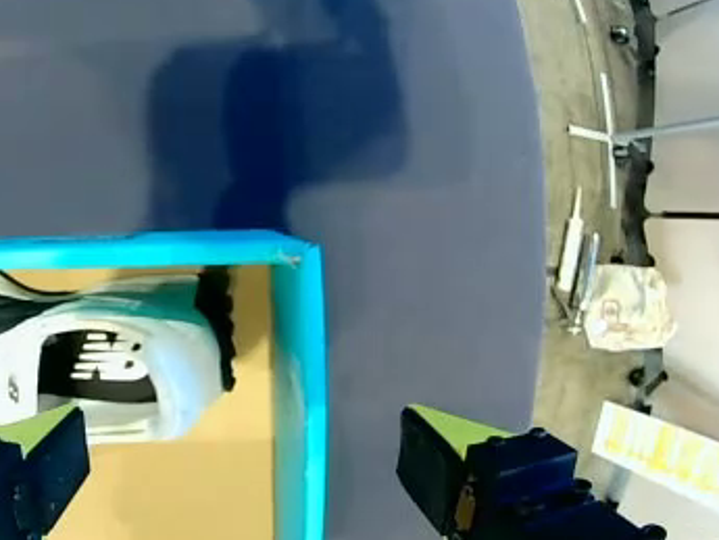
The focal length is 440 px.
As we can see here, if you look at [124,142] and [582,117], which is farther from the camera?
[582,117]

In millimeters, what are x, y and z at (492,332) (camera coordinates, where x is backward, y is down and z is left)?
(-361, 52, -115)

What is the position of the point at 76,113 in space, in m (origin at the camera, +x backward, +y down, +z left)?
(-0.249, -0.112, 0.195)

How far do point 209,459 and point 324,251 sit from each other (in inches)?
7.09

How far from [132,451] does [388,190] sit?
10.84 inches

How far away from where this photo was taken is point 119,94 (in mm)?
257

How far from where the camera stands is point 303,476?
0.607 feet

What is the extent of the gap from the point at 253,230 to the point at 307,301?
144 millimetres

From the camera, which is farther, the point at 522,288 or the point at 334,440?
the point at 522,288

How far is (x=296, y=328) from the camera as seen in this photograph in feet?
0.603

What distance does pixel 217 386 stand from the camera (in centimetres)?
21.5

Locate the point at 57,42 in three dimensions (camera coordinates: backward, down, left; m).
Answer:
(-0.237, -0.171, 0.214)

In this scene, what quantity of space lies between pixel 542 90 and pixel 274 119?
4.118 feet

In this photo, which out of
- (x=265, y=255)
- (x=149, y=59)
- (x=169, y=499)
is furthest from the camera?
(x=169, y=499)

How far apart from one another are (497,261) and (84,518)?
1.330 feet

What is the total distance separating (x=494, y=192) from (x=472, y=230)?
38mm

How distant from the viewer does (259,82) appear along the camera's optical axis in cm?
28.5

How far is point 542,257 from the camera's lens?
0.369m

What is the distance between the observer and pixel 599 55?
1.324 metres

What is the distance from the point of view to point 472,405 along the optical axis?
36.5 cm

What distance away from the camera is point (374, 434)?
34.1 centimetres

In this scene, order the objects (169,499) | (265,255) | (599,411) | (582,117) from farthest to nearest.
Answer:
1. (599,411)
2. (582,117)
3. (169,499)
4. (265,255)

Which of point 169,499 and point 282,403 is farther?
point 169,499
